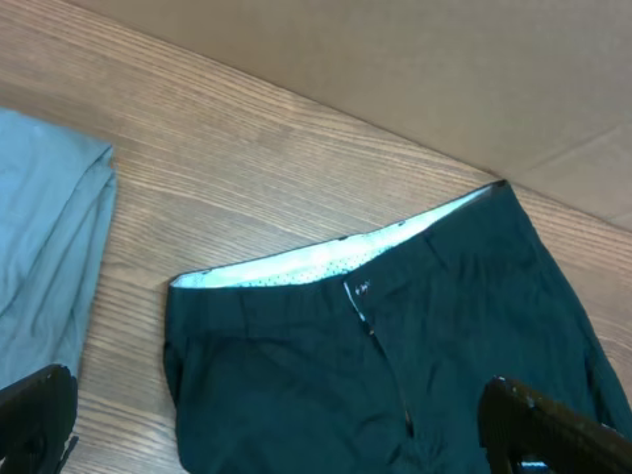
Compute the depth of the surface at (299, 279) in camera coordinates. No need to be exact.
455 mm

Any idea how far the surface at (399, 366) is from the surface at (3, 402)? No need to be exact.
417 mm

need distance the surface at (612, 242) to the surface at (551, 129)
No need to be exact.
227 mm

Identify whichever of the surface at (3, 402) and the surface at (399, 366) lies farther from the camera.
the surface at (399, 366)

Checking: how far is the surface at (551, 129) from my camera right now? No need to be exact.
461 mm

